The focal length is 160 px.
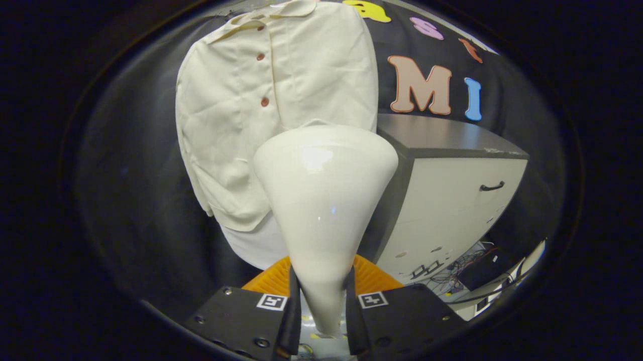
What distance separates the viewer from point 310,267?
3.67 inches

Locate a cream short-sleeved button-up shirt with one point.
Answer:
(261, 115)

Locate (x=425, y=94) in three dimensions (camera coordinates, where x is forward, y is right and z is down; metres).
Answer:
(0.454, 0.402, -0.418)

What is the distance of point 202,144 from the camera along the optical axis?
20.1 centimetres

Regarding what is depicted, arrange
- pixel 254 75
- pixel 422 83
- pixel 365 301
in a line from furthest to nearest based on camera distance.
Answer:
1. pixel 422 83
2. pixel 254 75
3. pixel 365 301

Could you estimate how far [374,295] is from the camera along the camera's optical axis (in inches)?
2.40

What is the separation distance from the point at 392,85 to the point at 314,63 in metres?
0.47

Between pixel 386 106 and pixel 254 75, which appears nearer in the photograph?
pixel 254 75

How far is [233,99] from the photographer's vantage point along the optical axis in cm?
16.7

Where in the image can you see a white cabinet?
[452,210]

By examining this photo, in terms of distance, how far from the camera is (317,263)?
9.3 cm

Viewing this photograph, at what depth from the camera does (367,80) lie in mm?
175

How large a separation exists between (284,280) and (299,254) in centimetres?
2.5

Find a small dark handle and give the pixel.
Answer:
(487, 188)

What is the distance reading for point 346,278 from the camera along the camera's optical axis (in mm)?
97

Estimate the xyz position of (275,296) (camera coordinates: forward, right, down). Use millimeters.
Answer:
(63, -28, 70)

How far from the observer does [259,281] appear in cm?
8.3

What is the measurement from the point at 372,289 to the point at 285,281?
0.06 m

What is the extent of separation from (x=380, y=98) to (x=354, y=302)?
2.084 feet

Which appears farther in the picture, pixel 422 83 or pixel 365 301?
pixel 422 83
